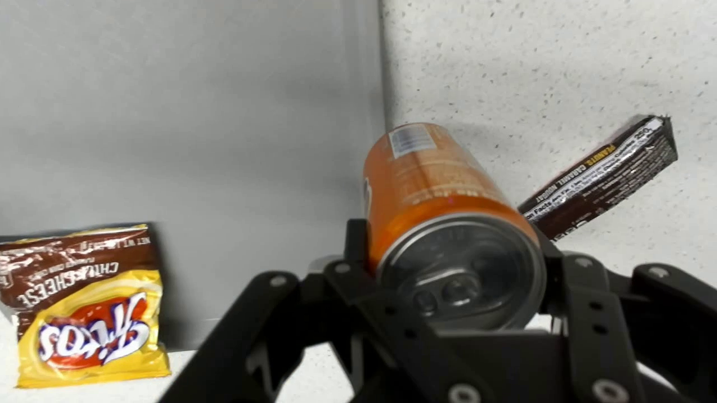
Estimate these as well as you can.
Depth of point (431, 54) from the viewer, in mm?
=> 241 mm
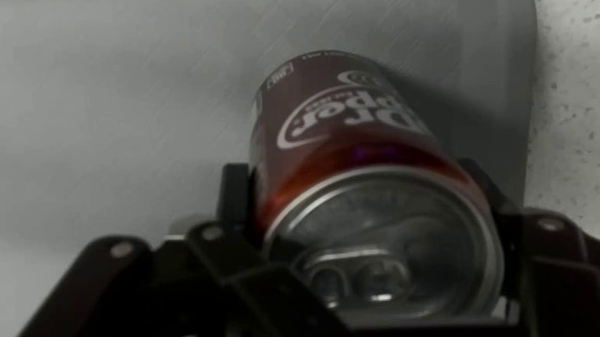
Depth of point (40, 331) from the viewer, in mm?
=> 90 mm
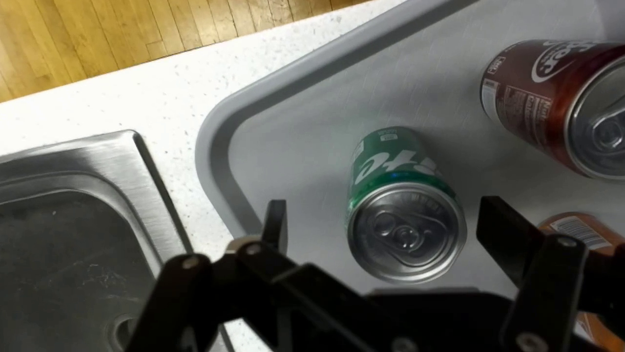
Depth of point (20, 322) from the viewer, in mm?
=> 526 mm
